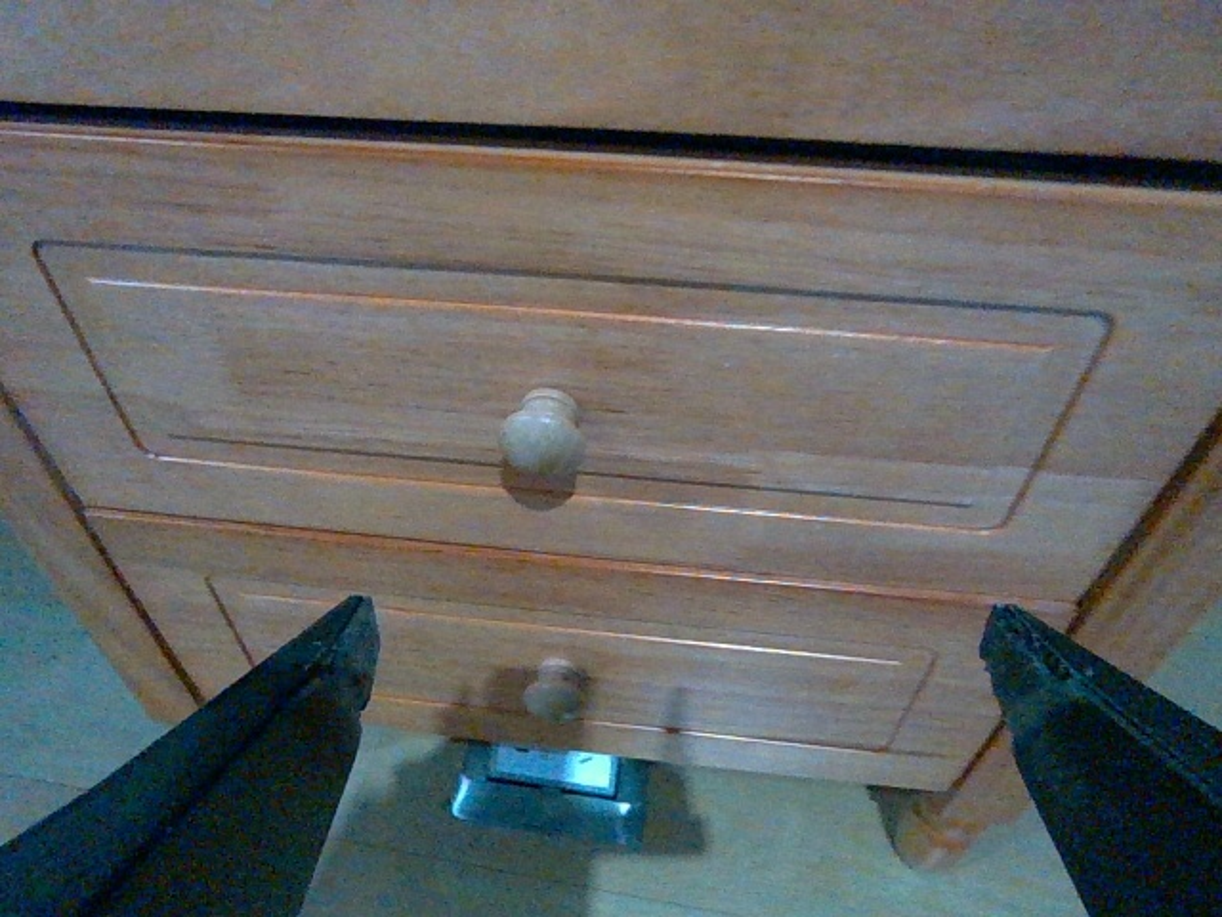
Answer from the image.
Prompt: Set the gripper width for the small knob at 556,684: how wide is it? [metres] Tell me briefly.
Response: 0.023 m, roughly.

Prompt: What does the round knob at 545,436 measure across? [metres] Tell me briefly.
Response: Around 0.023 m, I'd say.

Prompt: The recessed panel at 802,383 is how far from the small knob at 556,684? [metres] Tell me briefly.
Response: Best guess: 0.165 m.

Prompt: Which of the small knob at 556,684 and the recessed panel at 802,383 is at the front, depth-wise? Answer in a sentence.
Response: That's the recessed panel.

